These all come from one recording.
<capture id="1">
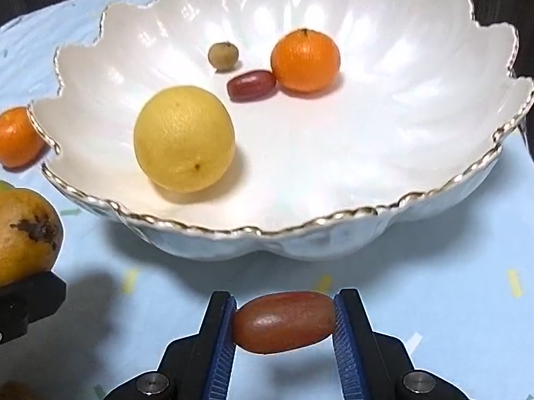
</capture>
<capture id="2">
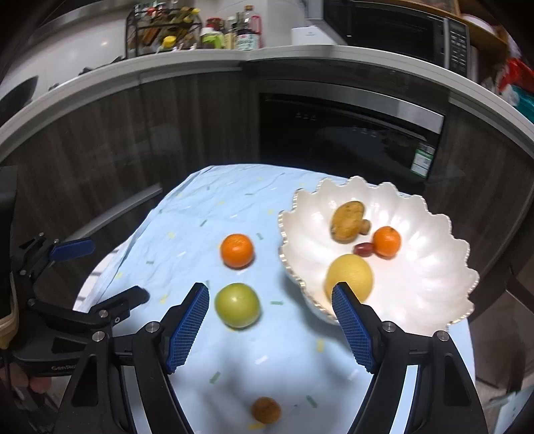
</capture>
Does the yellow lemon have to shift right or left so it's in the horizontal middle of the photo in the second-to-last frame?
Right
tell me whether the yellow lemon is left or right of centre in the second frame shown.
Right
